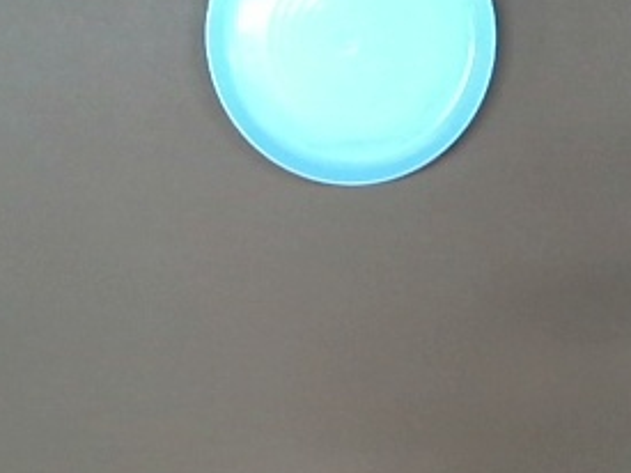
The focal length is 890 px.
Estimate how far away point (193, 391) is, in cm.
64.1
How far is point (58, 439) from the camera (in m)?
0.653
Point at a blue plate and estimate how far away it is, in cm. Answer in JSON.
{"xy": [352, 17], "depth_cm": 57.5}
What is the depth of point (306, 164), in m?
0.592
